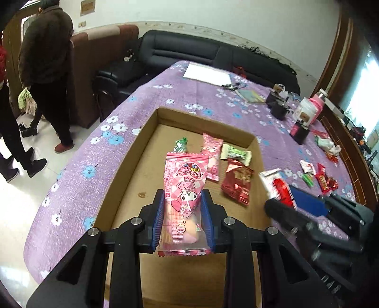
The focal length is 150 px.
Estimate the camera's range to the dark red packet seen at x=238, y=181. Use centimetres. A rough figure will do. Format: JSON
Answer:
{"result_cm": 20}
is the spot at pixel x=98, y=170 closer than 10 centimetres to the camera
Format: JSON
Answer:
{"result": false}
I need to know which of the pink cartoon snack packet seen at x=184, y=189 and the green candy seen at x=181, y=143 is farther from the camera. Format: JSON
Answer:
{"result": "green candy"}
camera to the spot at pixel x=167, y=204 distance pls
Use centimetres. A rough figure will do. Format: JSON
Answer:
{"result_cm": 10}
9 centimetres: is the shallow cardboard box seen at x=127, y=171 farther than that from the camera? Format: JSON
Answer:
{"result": true}
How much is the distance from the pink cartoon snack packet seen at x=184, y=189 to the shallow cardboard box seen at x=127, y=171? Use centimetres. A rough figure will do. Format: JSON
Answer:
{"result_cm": 11}
